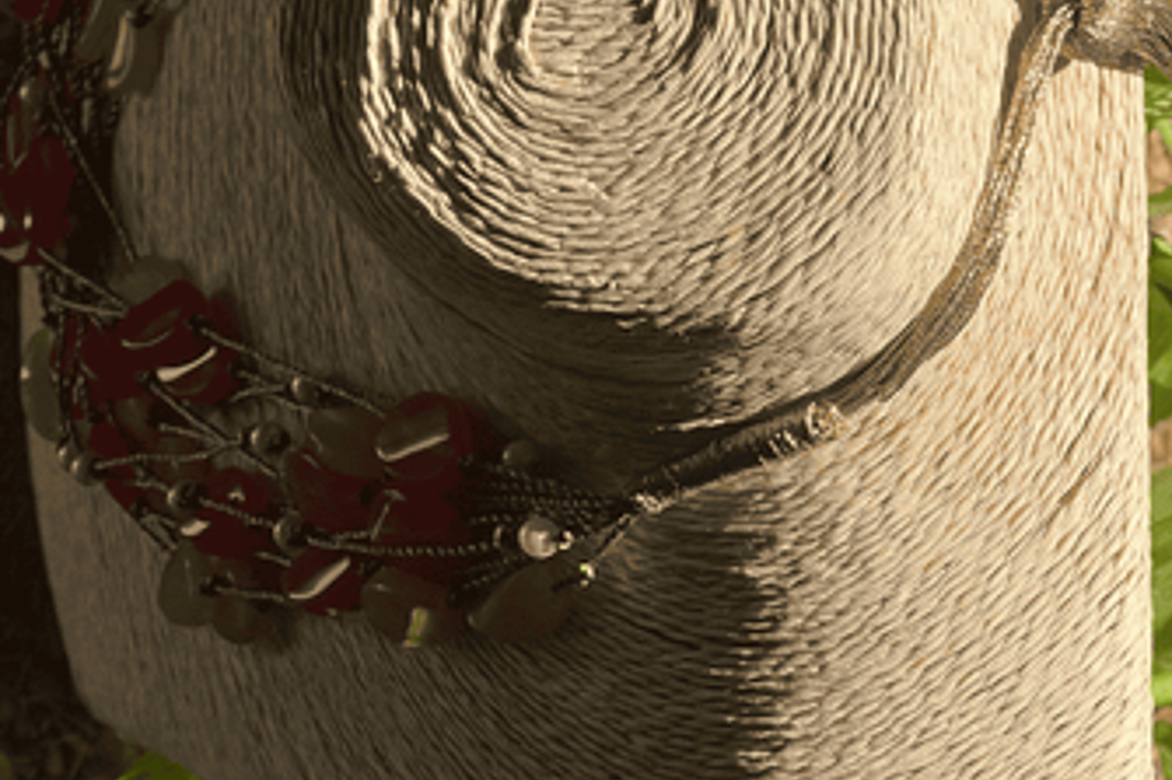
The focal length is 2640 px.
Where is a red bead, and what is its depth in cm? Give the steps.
Location: (432, 438)
Edges: (376, 442), (495, 435)
Size in pixels = sqrt((495 - 376)^2 + (442 - 435)^2) = 119 px
Real size ≈ 1.6 cm
Depth = focal length * real size / size in pixels = 2640 * 1.6 / 119 = 35.5 cm
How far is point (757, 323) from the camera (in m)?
0.33
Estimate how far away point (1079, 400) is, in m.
0.36
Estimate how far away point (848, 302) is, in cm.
33.0
